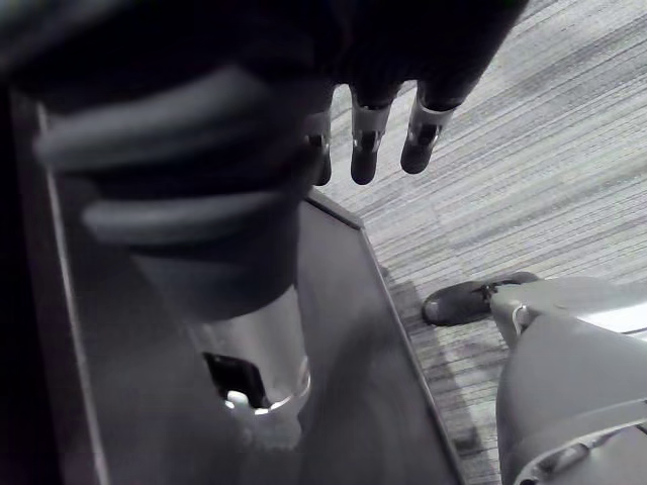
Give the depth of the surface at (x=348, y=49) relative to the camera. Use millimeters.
about 64 mm
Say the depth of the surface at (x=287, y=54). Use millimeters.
about 48 mm
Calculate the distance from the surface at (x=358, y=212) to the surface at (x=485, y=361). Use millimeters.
about 368 mm
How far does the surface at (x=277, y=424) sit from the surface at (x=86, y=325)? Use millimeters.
about 58 mm
